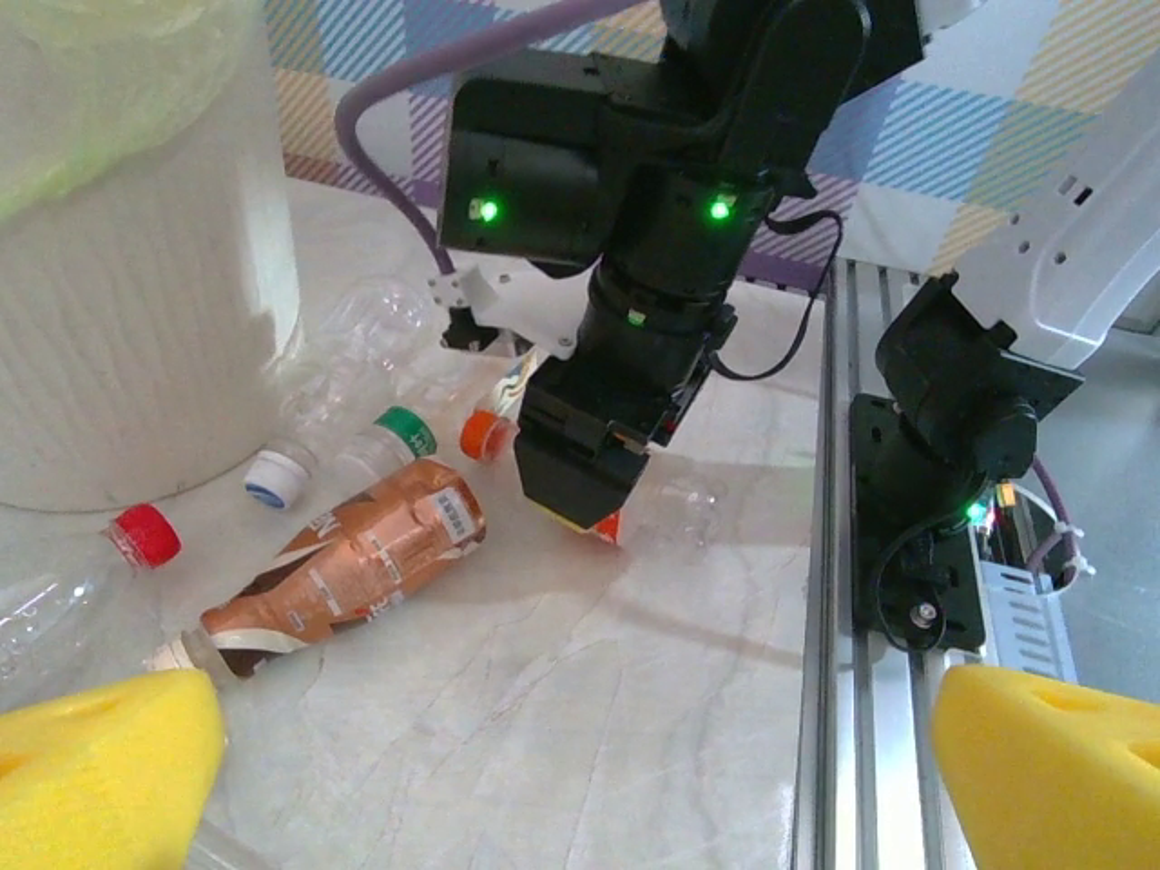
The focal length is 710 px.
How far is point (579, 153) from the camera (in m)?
0.241
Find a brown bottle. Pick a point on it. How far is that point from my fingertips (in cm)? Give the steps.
Where the fingertips would meet: pixel (575, 706), depth ≈ 9.3 cm
Brown bottle: pixel (372, 551), depth ≈ 33.9 cm
Ahead = object depth - fingertip depth = 33.9 - 9.3 = 24.6 cm
Right of the fingertips ≈ -9.5 cm
Down from the fingertips ≈ 2.0 cm
Straight-line distance = √(ahead² + right² + down²) = √(24.6² + (-9.5)² + 2.0²) = 26.4 cm
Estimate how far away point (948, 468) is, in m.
0.391
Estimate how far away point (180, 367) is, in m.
0.357
